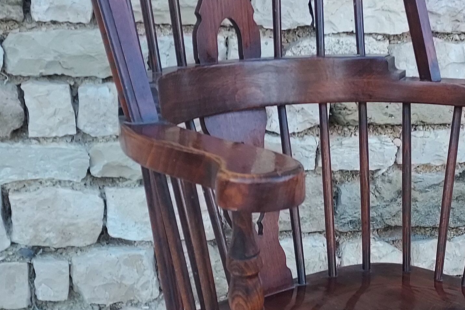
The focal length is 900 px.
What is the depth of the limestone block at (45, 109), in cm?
136.1
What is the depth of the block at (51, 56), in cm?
141.2
